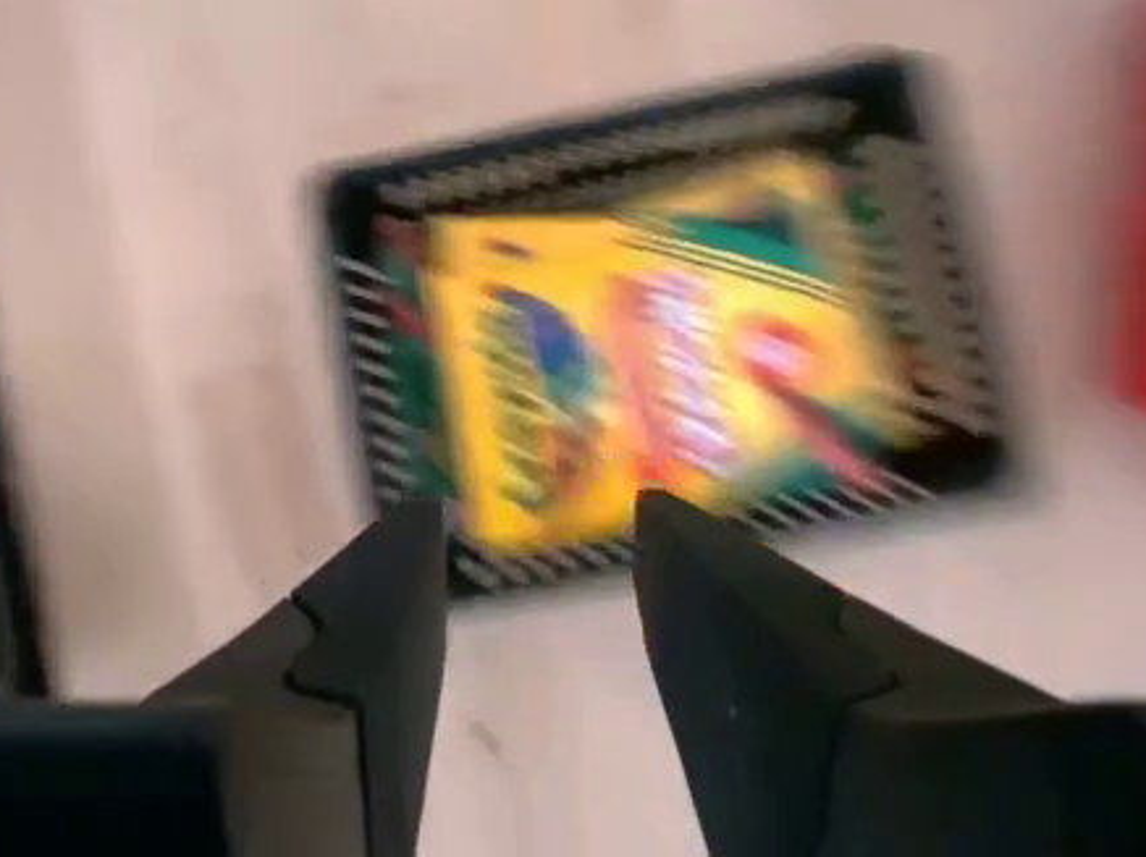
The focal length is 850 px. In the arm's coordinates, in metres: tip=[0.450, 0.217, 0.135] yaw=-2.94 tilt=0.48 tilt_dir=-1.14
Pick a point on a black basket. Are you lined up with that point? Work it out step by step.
Black basket: pixel (837, 111)
Spot straight below the gripper: (562, 499)
Gap right in the image: about 0.071 m
Gap up in the image: about 0.098 m
Image right, in the arm's axes = (cos(yaw), sin(yaw)) = (cos(-2.94), sin(-2.94)) = (-0.980, -0.200)
Image up, in the arm's axes = (-sin(yaw), cos(yaw)) = (0.200, -0.980)
Move = gap right * image right + gap up * image up = 0.071 * (-0.980, -0.200) + 0.098 * (0.200, -0.980) = (-0.050, -0.110) m
Target = tip + move = (0.450, 0.217) + (-0.050, -0.110) = (0.400, 0.107) m
Length of the move = sqrt((-0.050)^2 + (-0.110)^2) = 0.121 m
Lined up (within 0.02 m)? 0.121 >= 0.02, so no
